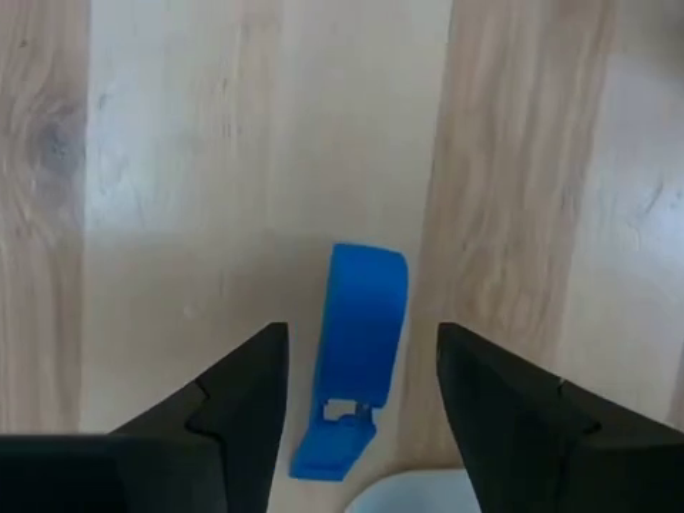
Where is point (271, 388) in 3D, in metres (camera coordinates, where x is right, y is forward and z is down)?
(-0.013, 0.083, 0.024)

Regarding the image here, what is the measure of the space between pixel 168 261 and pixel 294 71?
0.057 m

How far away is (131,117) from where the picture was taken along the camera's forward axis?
0.360 feet

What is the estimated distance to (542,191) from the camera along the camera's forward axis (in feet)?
0.434

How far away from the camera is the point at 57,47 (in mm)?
105

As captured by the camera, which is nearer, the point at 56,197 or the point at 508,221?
the point at 56,197

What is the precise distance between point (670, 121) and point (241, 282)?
0.130 meters

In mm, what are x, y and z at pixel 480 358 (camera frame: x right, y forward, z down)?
(25, 86, 19)

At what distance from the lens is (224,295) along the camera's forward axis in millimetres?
121

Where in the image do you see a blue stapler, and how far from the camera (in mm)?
(352,358), 111 mm

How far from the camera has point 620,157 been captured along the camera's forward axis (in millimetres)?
135

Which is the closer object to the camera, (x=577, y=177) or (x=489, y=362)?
(x=489, y=362)

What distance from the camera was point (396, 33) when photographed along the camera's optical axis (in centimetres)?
11.8

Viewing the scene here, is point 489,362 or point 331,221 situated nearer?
point 489,362

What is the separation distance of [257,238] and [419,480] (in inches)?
3.39

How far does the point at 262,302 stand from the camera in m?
0.123

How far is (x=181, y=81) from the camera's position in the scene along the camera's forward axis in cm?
11.1

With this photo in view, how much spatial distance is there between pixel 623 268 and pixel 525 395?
0.092 meters
